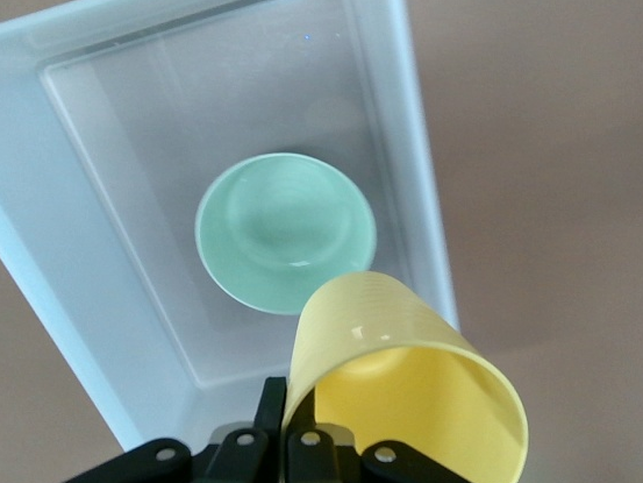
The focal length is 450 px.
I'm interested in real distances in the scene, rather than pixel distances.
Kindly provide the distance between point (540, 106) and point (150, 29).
10.6 inches

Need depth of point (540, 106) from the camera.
12.4 inches

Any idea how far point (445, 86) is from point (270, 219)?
6.3 inches

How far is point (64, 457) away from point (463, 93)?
20.1 inches

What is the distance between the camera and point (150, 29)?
11.2 inches

